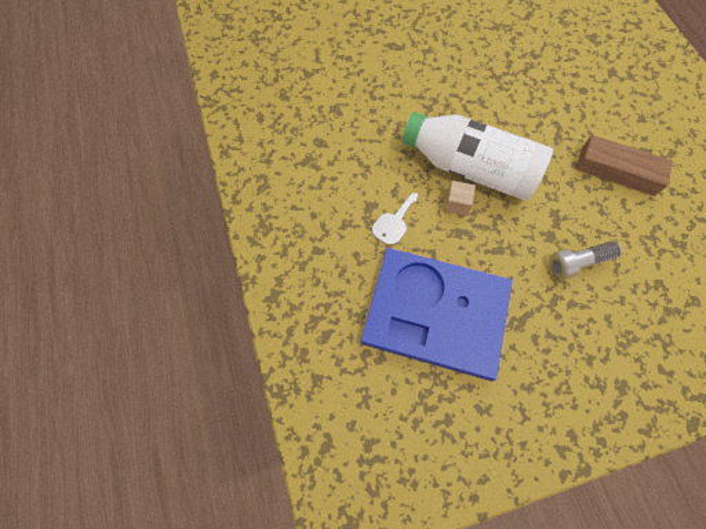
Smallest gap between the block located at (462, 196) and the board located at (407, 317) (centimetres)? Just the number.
5.5
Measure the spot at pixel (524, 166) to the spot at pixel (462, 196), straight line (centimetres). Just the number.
5.5
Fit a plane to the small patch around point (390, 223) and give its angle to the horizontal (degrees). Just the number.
0
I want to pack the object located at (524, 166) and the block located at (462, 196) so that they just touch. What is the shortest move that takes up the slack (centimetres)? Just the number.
0.6
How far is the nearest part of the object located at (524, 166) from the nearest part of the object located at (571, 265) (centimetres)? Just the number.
5.1
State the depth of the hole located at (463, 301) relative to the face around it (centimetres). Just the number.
0.7
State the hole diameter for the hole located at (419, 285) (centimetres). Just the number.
4.1
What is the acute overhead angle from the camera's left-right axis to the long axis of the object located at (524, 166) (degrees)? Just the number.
25
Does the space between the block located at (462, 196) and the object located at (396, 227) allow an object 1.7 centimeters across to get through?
Yes.
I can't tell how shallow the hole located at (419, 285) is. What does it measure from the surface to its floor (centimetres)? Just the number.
0.8
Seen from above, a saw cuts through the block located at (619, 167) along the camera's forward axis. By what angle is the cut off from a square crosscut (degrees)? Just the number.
24
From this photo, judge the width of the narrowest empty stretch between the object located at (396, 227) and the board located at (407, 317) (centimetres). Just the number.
0.8
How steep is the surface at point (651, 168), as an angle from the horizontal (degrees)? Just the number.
0
